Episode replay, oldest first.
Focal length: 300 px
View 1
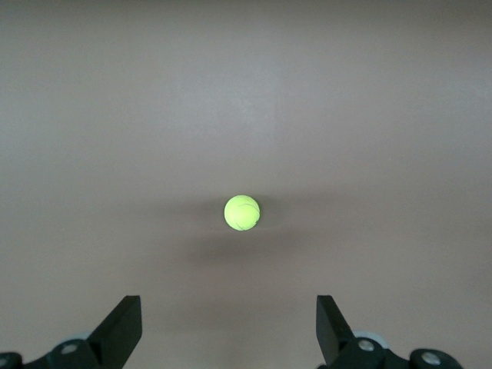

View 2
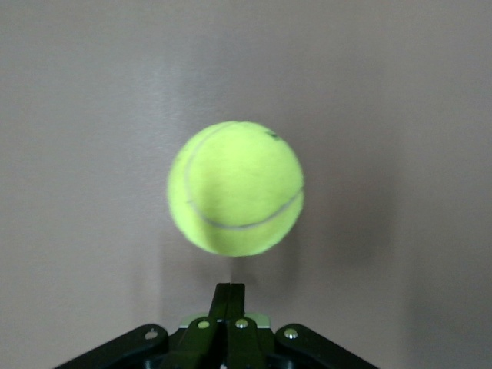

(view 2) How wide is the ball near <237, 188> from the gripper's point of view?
I'd estimate 0.063m.
